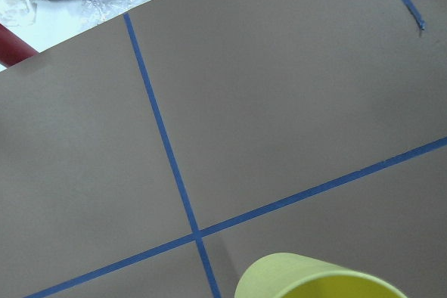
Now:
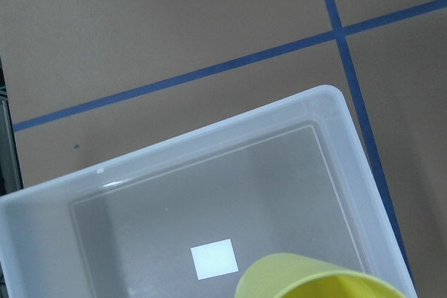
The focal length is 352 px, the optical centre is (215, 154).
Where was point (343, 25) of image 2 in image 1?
[199, 228]
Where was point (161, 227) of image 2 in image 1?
out of view
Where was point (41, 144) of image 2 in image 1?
out of view
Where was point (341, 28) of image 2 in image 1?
[198, 231]
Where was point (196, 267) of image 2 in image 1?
out of view
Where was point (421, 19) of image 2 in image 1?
[254, 221]
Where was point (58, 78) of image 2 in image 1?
out of view
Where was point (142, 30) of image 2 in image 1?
[57, 239]
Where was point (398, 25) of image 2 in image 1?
[238, 227]
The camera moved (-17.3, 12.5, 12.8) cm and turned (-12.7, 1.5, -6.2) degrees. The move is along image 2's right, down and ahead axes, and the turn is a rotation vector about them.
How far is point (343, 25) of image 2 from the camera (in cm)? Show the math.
Match in image 1: (199, 228)
Lens distortion: small
Corrected for the turn = (199, 228) rotated by (12.7, -1.5, 6.2) degrees = (187, 147)
Disparity in x = 187 - 343 = -156 px
Pixels from centre = 187 - 215 = -28 px
Depth = (focal length * move right - pixels from centre * move ahead) / disparity = (352 * (-17.3) - (-28) * 12.8) / (-156) = (-6089.6 - (-358.4)) / (-156) = -5731.2 / (-156) = 36.7 cm
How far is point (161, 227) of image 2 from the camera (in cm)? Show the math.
Match in image 1: out of view, so can't triangulate
Depth by eye ≈ 39.0 cm
